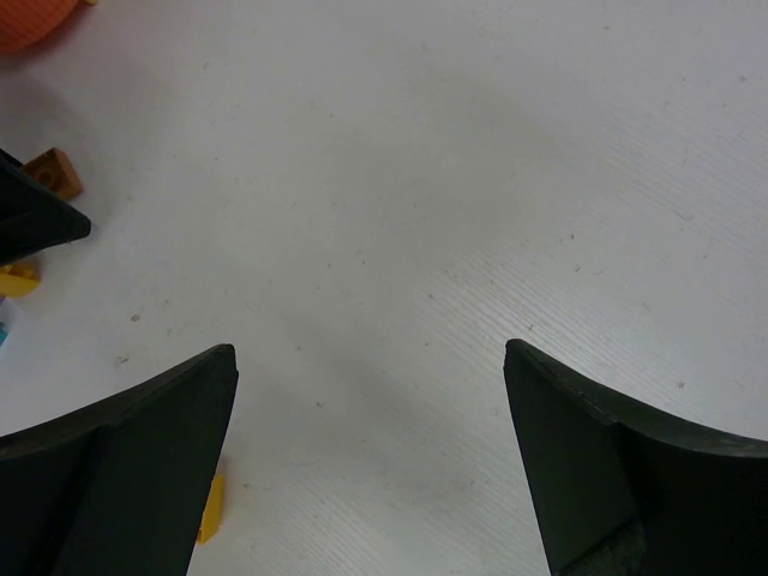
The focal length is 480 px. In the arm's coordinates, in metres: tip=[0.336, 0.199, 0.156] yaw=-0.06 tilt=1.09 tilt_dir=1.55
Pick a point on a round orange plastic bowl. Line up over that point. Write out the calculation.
Round orange plastic bowl: at (28, 21)
Going straight down, the gripper lands at: (395, 371)
Error right in the image ~ -0.229 m
Error up in the image ~ 0.220 m
Image right, in the arm's axes = (cos(yaw), sin(yaw)) = (cos(-0.06), sin(-0.06)) = (0.998, -0.060)
Image up, in the arm's axes = (-sin(yaw), cos(yaw)) = (0.060, 0.998)
Move = error right * image right + error up * image up = -0.229 * (0.998, -0.060) + 0.220 * (0.060, 0.998) = (-0.215, 0.233) m
New position = tip + move = (0.336, 0.199) + (-0.215, 0.233) = (0.121, 0.432) m
Distance to move = sqrt((-0.215)**2 + 0.233**2) = 0.317 m
Lined up before moving (within 0.02 m)? 0.317 >= 0.02, so no
